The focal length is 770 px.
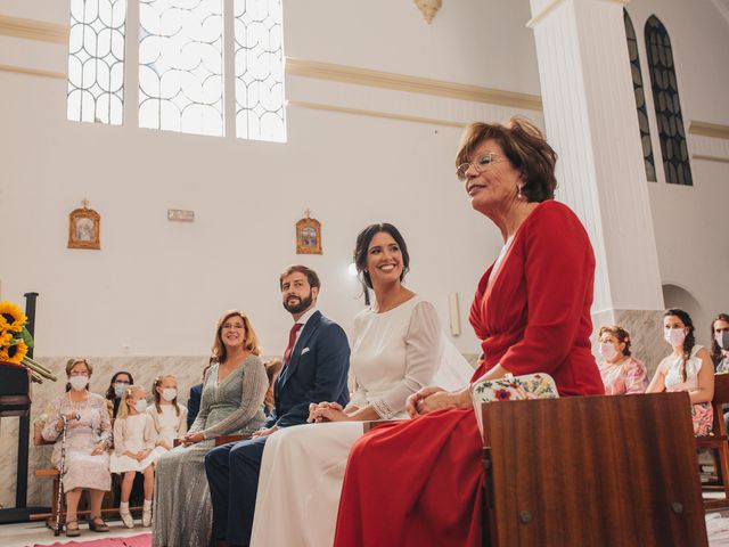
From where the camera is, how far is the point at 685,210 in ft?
39.1

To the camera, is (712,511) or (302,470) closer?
(302,470)

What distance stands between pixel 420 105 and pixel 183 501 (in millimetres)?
7722

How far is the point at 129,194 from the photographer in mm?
9031

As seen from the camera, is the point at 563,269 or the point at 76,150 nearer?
the point at 563,269

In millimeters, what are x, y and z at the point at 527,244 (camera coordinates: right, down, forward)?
(487, -86, 2279)

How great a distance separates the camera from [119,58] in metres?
9.62

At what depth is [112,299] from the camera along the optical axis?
28.5 feet

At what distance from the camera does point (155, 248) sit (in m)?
9.02

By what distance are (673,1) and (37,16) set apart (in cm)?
991

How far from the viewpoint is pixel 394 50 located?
431 inches

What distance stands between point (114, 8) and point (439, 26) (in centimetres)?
457

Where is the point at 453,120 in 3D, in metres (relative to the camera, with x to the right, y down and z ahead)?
(1.29, -2.21, 11.06)

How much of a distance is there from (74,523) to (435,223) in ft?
19.8

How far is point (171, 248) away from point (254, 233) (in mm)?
1047

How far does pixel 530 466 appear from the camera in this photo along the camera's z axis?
185 centimetres

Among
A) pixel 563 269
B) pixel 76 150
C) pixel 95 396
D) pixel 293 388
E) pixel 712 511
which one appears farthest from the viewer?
pixel 76 150

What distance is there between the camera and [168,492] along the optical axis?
4457 millimetres

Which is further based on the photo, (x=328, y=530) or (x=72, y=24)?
(x=72, y=24)

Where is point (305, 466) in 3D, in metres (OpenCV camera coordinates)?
(-0.23, 0.76, 3.01)

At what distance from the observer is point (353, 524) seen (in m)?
2.04

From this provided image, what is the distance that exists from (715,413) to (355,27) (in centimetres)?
732

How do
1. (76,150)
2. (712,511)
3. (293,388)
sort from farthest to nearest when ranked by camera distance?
(76,150)
(712,511)
(293,388)
